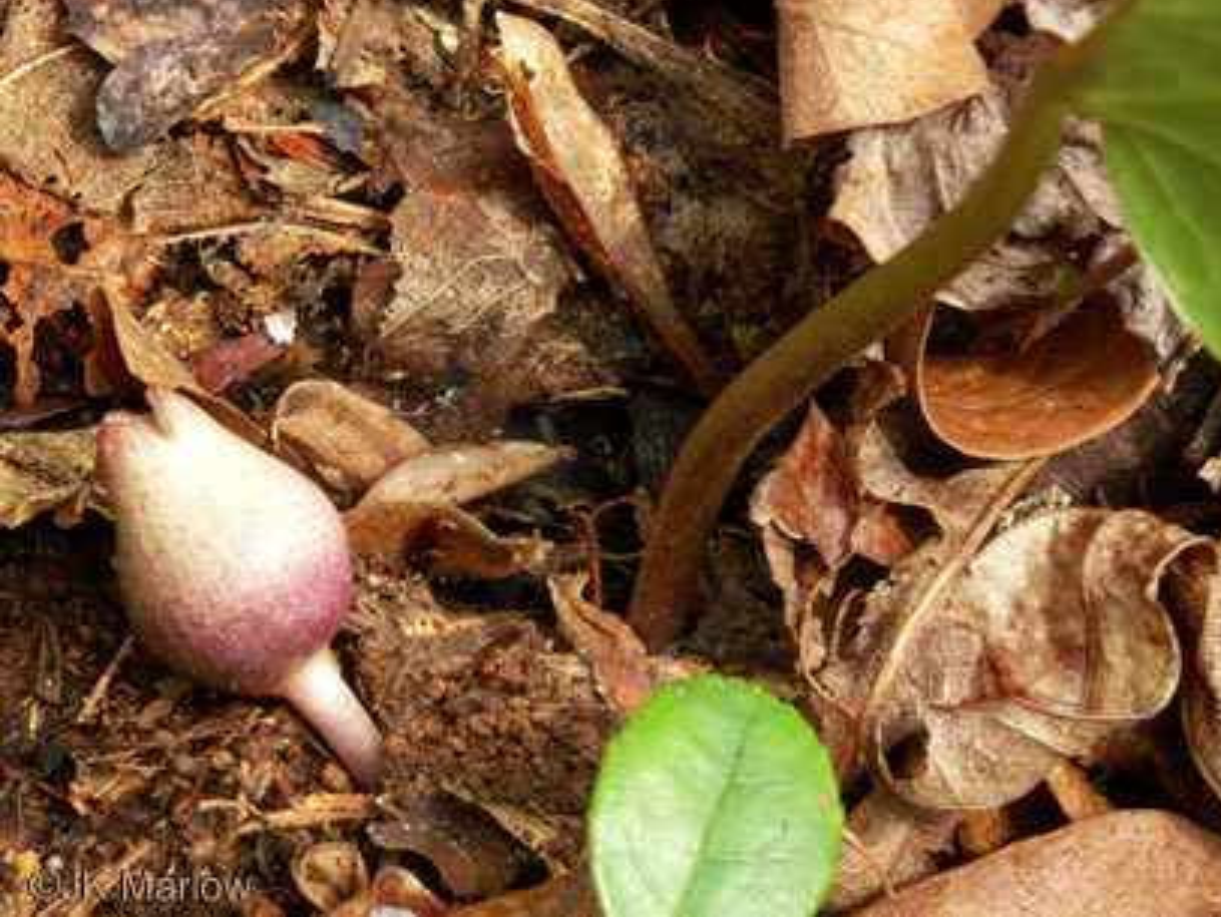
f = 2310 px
| the jug-shaped flower bud at column 233, row 566 actual length (centimetres) | 3 |
